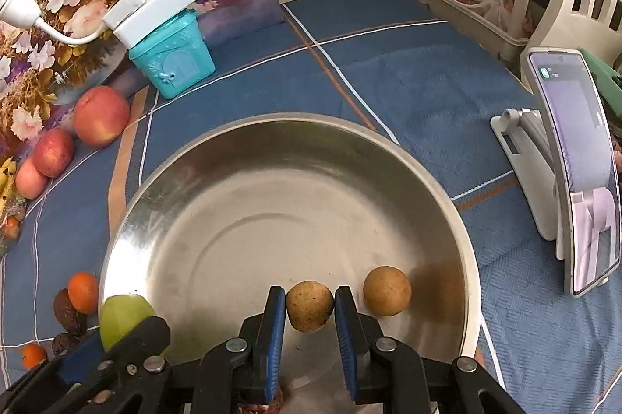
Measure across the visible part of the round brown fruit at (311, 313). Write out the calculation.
True size ≈ 2.4 cm
Opposite edges: (306, 280), (314, 331)
Size in pixels = sqrt((314 - 306)^2 + (331 - 280)^2) = 52 px
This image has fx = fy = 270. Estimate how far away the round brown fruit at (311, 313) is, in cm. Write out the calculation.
Depth = focal length * true size / size in pixels = 270 * 2.4 / 52 = 12.5 cm
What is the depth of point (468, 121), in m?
0.175
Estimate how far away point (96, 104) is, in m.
0.209
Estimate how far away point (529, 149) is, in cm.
15.1
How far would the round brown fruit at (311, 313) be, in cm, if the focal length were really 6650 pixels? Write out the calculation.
Depth = focal length * true size / size in pixels = 6650 * 2.4 / 52 = 306.9 cm
